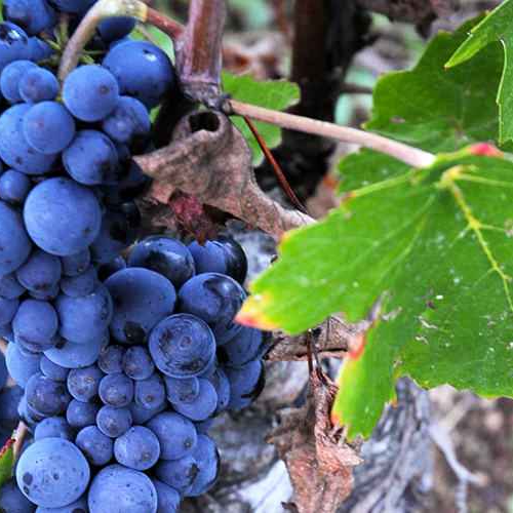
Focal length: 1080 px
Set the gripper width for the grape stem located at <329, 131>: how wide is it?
Roughly 0.3 centimeters.

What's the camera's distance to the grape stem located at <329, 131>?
Roughly 24.2 centimeters.

